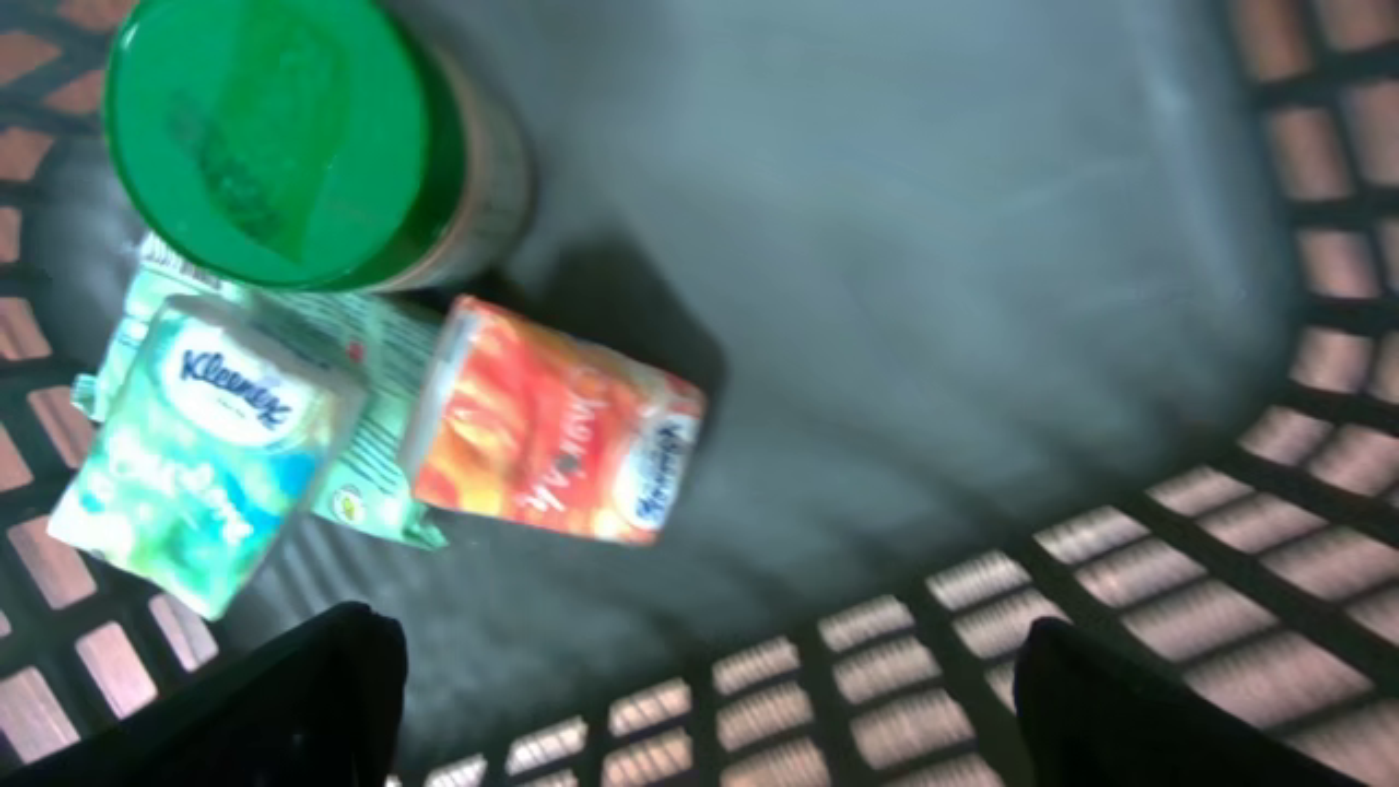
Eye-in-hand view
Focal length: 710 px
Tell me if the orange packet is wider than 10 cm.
no
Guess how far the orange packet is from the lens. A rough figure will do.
about 19 cm
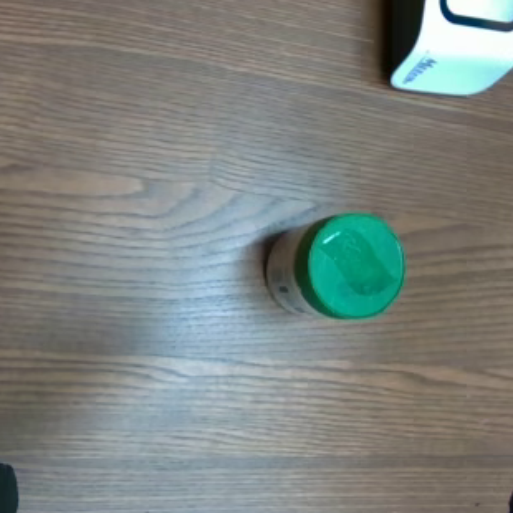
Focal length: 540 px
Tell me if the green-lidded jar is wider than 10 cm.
no
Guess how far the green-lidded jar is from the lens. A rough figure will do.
about 32 cm
